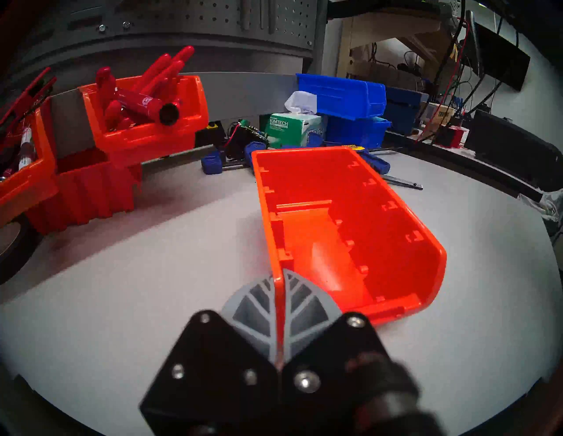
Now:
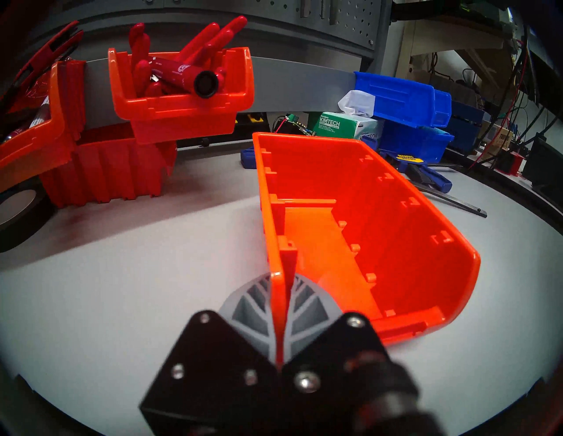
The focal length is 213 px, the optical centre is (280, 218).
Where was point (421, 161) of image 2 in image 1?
[363, 148]
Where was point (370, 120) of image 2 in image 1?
[314, 117]
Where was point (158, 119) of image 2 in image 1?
[131, 147]
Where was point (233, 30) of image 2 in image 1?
[183, 59]
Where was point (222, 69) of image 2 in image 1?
[179, 98]
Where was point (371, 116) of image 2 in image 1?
[315, 113]
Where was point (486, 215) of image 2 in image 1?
[422, 188]
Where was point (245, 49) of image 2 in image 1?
[196, 77]
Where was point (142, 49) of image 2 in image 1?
[109, 89]
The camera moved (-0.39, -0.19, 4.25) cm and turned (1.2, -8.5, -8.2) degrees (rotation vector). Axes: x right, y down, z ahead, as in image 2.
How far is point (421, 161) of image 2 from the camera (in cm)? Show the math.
Match in image 1: (363, 148)
Lens distortion: too large to triangulate
Depth ≈ 37.8 cm
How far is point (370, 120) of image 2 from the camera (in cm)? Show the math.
Match in image 1: (314, 117)
Lens distortion: small
Corrected for the turn = (314, 117) rotated by (-1.2, 8.5, 8.2) degrees = (361, 127)
Parallax in x = 361 - 370 = -9 px, too small to triangulate
Depth ≈ 39.3 cm
